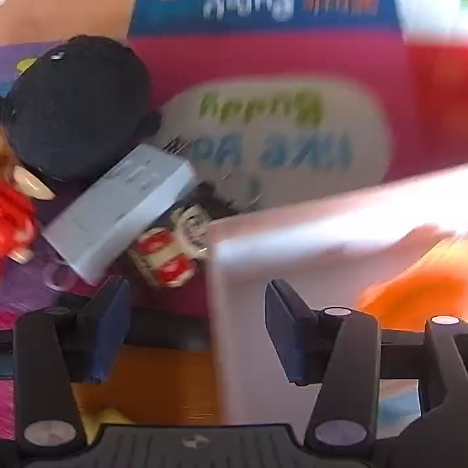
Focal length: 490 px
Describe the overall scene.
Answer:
A black two-fingered gripper reaches over a colourful surface printed with large lettering. Small toys and a pale grey rectangular object lie on the left, and a white open box with something orange in it is on the right. The picture is somewhat blurry.
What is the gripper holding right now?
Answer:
Nothing, its fingers are open
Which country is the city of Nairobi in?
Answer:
Kenya
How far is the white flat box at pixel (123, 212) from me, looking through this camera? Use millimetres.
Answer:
238
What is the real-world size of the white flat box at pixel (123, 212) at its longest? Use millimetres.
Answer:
74
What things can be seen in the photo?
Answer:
Black plush, pale grey block, small black-white-and-red figure, white open box, orange object, printed pink surface
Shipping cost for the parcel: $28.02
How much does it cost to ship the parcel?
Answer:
Shipping the parcel costs $28.02.
